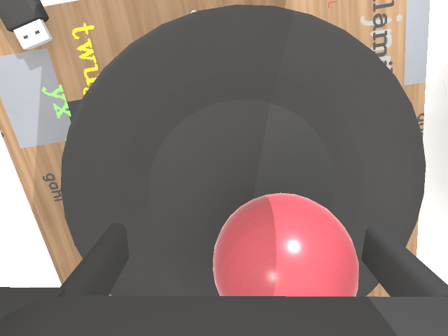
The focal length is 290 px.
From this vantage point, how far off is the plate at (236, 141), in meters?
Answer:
0.16 meters.
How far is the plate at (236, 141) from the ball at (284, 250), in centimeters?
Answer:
7 centimeters.
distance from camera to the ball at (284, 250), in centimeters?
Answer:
11 centimeters.
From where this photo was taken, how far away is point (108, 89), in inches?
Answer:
5 inches.
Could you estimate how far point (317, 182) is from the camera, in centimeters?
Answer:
17 centimeters.
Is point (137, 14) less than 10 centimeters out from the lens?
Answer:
No.
